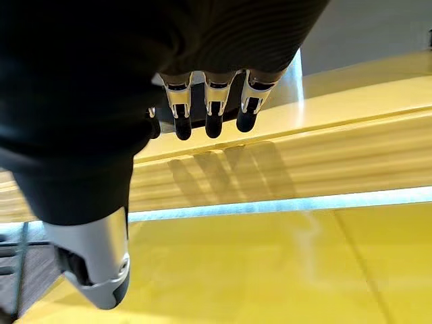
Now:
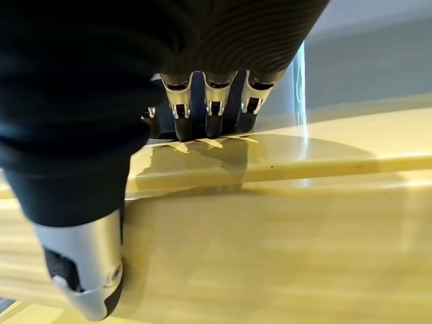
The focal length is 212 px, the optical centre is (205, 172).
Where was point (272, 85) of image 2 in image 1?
on the gripper
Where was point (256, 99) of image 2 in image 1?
on the gripper
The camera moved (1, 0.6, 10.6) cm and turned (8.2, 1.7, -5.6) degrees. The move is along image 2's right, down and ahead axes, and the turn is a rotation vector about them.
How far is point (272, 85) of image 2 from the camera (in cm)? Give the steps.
Match in image 1: it moves with the camera, so can't triangulate
Estimated depth ≈ 12.5 cm
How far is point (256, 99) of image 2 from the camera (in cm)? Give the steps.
Match in image 1: it moves with the camera, so can't triangulate
Estimated depth ≈ 14.6 cm
